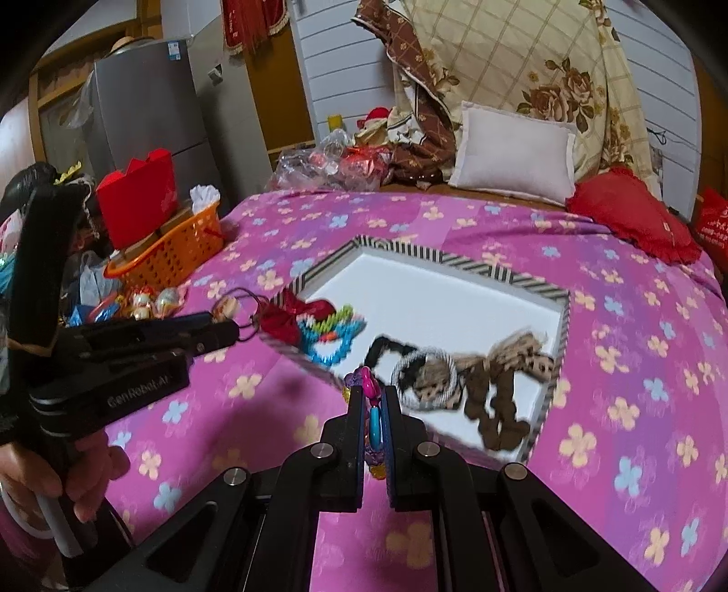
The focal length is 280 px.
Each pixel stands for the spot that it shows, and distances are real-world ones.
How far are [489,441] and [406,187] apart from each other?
84.4 cm

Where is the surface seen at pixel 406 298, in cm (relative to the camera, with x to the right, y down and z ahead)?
(5.1, -3.3, 36.0)

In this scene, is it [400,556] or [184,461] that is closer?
[400,556]

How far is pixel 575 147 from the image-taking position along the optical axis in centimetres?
60.9

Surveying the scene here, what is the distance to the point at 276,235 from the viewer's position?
0.596 metres

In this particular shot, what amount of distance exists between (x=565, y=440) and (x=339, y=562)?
0.215 metres

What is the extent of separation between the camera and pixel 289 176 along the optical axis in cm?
82.3

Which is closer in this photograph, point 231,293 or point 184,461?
point 184,461

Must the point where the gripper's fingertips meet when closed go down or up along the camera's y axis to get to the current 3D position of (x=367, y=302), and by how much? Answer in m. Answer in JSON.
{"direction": "up", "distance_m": 0.064}

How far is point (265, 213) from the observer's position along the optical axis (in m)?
0.710

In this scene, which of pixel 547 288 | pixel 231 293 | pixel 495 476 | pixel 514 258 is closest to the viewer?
pixel 495 476

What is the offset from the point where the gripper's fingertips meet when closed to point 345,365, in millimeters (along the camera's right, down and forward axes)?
(-24, 8, 165)

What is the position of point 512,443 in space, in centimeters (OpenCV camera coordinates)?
(11.6, 9.6, 18.7)

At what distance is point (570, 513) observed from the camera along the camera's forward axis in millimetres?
41

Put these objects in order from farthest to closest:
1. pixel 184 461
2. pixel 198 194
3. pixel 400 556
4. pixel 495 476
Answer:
pixel 198 194, pixel 184 461, pixel 400 556, pixel 495 476

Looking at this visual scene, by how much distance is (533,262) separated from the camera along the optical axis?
38.5cm

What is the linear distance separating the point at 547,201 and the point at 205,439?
93.7cm

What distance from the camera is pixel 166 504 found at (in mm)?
187

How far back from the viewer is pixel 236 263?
536mm

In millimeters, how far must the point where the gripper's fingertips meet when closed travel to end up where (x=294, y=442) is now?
147

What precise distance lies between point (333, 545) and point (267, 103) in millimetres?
1626

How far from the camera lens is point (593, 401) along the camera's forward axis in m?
0.205

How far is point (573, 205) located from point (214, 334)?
0.850m

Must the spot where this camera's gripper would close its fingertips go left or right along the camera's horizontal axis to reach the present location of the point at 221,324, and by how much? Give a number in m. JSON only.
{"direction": "left", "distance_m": 0.096}

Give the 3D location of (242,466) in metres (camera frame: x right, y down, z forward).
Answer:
(-0.117, 0.135, 0.221)

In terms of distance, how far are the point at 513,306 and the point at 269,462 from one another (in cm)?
32.3

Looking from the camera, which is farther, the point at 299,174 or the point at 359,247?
the point at 299,174
